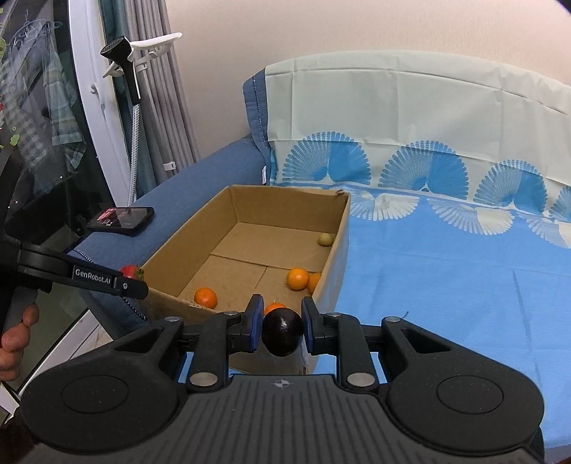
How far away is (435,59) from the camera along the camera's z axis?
20.46 inches

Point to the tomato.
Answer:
(129, 270)

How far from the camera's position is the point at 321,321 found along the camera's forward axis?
10.3 cm

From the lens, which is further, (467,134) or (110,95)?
(110,95)

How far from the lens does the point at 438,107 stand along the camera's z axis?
22.64 inches

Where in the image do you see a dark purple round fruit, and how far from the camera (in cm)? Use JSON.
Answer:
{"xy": [282, 337], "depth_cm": 11.7}

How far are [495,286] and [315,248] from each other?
0.391 meters

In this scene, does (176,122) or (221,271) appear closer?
(221,271)

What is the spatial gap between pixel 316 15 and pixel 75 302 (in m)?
1.572

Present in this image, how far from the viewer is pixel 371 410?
1.79 inches

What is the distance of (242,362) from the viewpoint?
32.6 cm

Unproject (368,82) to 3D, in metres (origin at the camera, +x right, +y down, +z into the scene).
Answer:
(0.238, -0.435, 0.625)

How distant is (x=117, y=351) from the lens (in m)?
0.064

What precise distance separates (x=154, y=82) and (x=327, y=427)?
1.176 metres

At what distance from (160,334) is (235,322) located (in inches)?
1.17

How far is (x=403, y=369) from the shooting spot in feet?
0.207

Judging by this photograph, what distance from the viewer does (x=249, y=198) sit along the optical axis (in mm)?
610

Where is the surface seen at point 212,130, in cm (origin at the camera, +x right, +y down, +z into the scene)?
(-31.5, -48.8, 110.5)

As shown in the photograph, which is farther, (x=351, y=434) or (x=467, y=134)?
(x=467, y=134)
